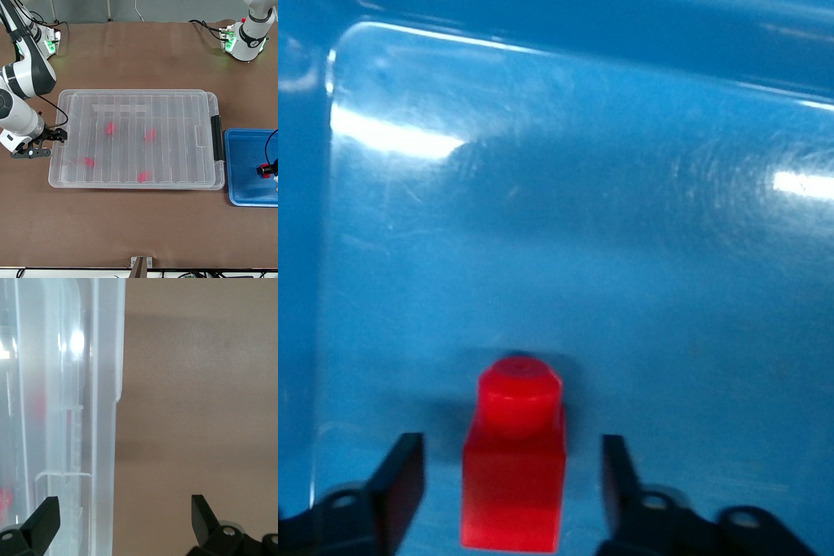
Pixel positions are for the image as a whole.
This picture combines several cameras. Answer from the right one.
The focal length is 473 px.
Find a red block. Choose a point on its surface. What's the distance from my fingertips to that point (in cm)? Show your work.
Where the fingertips would meet: pixel (511, 475), depth: about 16.4 cm
Red block: pixel (512, 467), depth: about 13.9 cm
Ahead = object depth - fingertip depth = 13.9 - 16.4 = -2.5 cm
Right of the fingertips: about 0.2 cm
Down from the fingertips: about -1.2 cm
Distance = sqrt(ahead^2 + right^2 + down^2) = sqrt((-2.5)^2 + 0.2^2 + (-1.2)^2) = 2.8 cm
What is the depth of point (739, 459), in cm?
17.4
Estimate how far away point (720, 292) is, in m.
0.156
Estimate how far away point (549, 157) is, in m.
0.145
